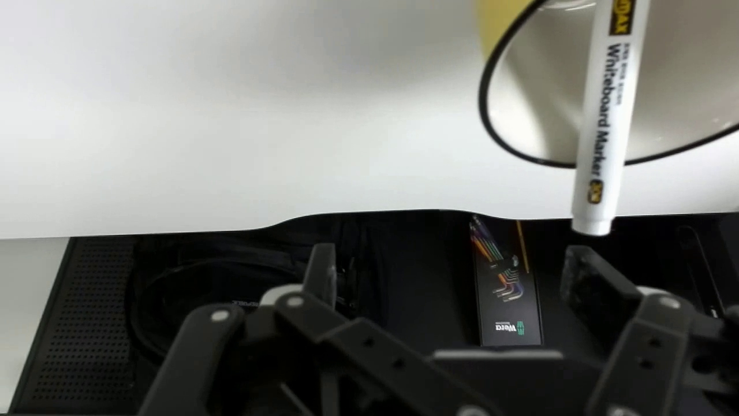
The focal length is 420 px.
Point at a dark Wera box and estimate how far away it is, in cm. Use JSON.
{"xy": [504, 275], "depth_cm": 66.4}
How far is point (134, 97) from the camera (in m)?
0.255
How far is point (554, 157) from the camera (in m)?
0.160
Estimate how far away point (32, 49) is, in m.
0.221
